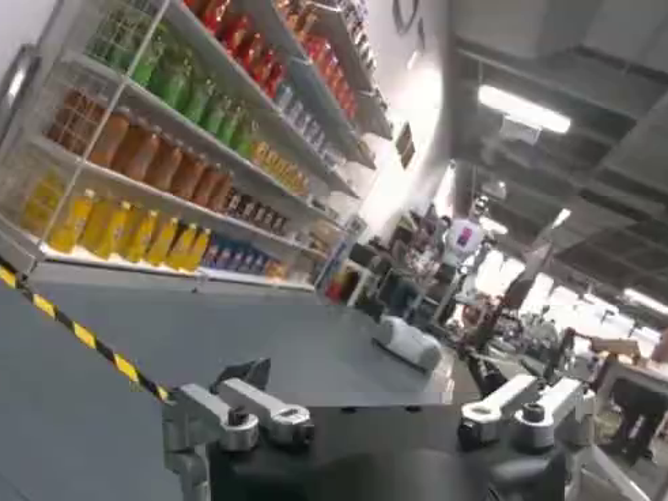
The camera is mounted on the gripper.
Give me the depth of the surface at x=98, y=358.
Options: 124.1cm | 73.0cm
124.1cm

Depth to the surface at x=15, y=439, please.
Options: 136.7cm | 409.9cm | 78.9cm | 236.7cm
78.9cm

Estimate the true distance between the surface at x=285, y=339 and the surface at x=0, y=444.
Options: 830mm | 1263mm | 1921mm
1921mm

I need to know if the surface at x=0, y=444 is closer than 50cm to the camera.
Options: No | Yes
No

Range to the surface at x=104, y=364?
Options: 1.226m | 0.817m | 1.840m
1.226m

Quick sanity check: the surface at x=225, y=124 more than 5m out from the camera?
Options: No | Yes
No

